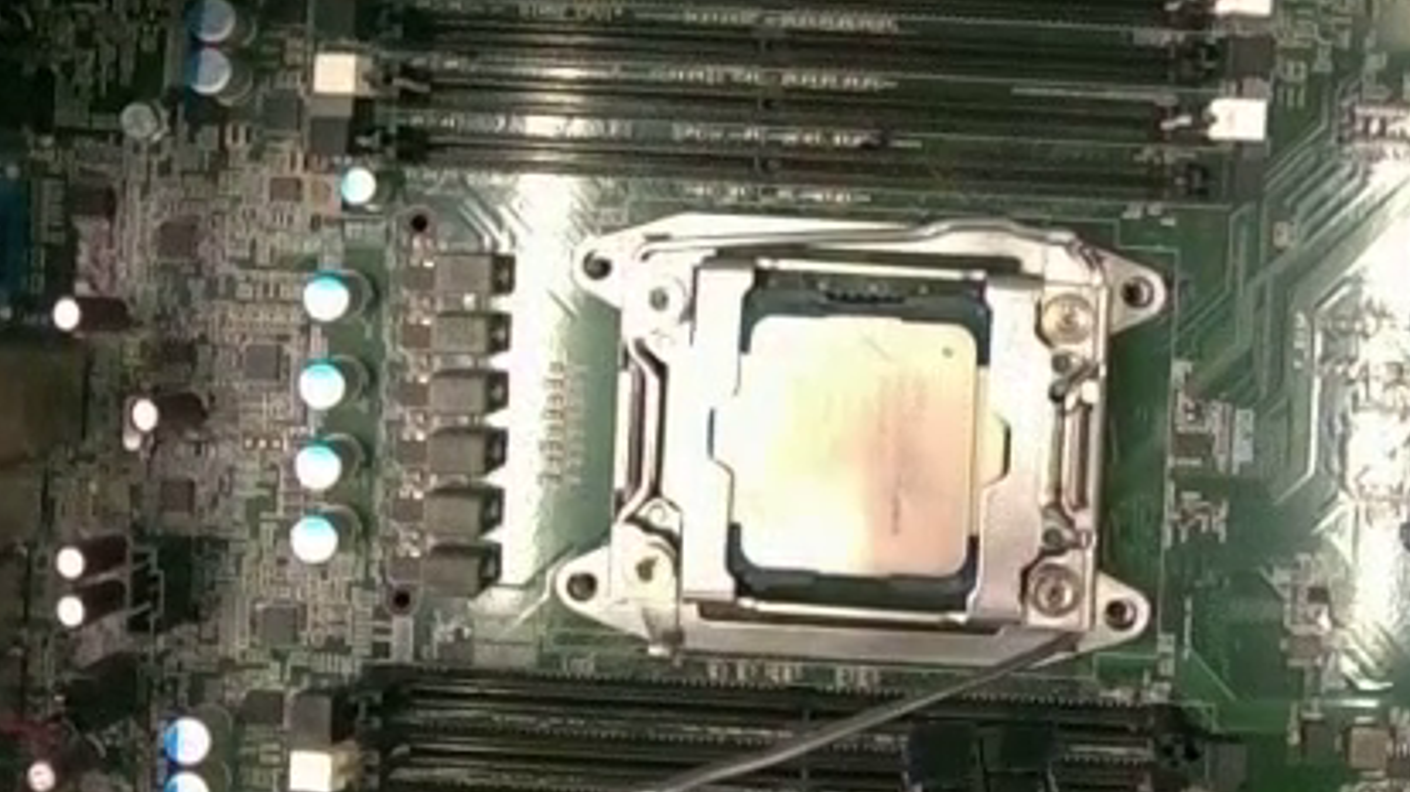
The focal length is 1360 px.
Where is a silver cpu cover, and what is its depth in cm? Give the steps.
Pixel: (858, 455)
Endpoints: (620, 425), (1101, 451)
Apparent span = sqrt((1101 - 620)^2 + (451 - 425)^2) = 482 px
True span ≈ 8.2 cm
Distance = focal length * true span / apparent span = 1360 * 8.2 / 482 = 23.1 cm
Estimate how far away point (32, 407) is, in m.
0.224
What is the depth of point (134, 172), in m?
0.237
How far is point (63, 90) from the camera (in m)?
0.238
